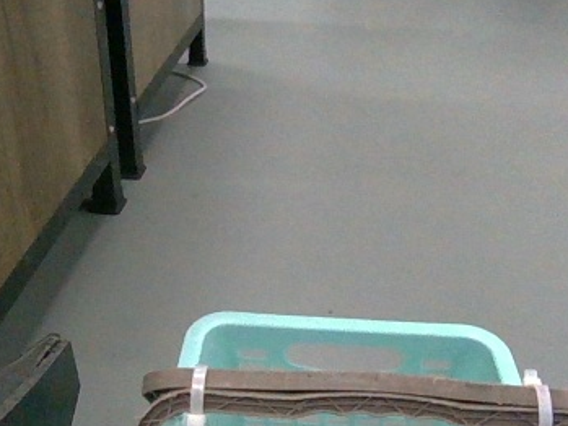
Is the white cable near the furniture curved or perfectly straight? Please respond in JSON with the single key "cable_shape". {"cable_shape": "curved"}
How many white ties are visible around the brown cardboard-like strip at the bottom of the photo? Two white ties are visible around the strip.
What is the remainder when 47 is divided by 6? The remainder when 47 is divided by 6 is 5.
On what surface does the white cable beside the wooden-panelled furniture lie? The white cable lies on the grey floor.
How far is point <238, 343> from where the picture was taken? 61.0 cm.
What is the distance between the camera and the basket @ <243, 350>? Roughly 61.6 cm.
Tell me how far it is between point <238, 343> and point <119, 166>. It's about 57.4 cm.
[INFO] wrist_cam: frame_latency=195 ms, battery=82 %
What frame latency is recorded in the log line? The recorded frame latency is 195 ms.
